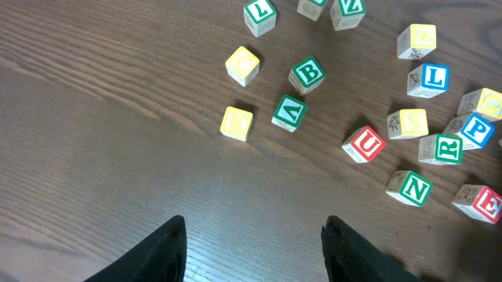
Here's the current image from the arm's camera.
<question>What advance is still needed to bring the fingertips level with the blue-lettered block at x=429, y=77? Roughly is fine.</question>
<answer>Roughly 22 centimeters.</answer>
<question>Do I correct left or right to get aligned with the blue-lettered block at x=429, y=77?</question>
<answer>Right.</answer>
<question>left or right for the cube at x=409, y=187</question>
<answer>Right.</answer>
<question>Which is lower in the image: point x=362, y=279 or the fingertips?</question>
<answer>Point x=362, y=279.</answer>
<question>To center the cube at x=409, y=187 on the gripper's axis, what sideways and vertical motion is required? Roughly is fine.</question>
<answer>Right: 17 centimeters, down: 9 centimeters.</answer>
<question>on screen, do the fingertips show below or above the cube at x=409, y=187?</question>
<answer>Below.</answer>
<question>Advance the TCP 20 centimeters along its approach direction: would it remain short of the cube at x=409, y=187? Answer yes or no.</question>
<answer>No.</answer>
